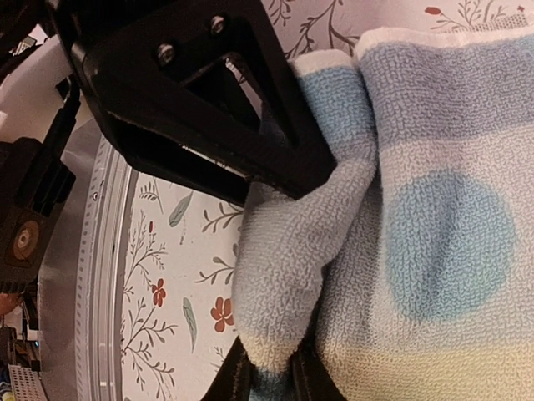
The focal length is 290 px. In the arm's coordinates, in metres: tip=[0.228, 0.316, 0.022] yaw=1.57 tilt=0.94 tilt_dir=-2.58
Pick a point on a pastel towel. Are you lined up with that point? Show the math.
Pastel towel: pixel (420, 219)
Where the gripper would land if lowered straight down: (298, 337)
Error right in the image ≈ 0.054 m
Error up in the image ≈ 0.037 m
Image right, in the arm's axes = (cos(yaw), sin(yaw)) = (cos(1.57), sin(1.57)) = (0.001, 1.000)
Image up, in the arm's axes = (-sin(yaw), cos(yaw)) = (-1.000, 0.001)
Move = error right × image right + error up × image up = 0.054 × (0.001, 1.000) + 0.037 × (-1.000, 0.001) = (-0.037, 0.054) m
Goal = tip + move = (0.228, 0.316) + (-0.037, 0.054) = (0.191, 0.370) m
Distance to move = √((-0.037)² + 0.054²) = 0.065 m
Lined up (within 0.02 m)? 0.065 ≥ 0.02, so no
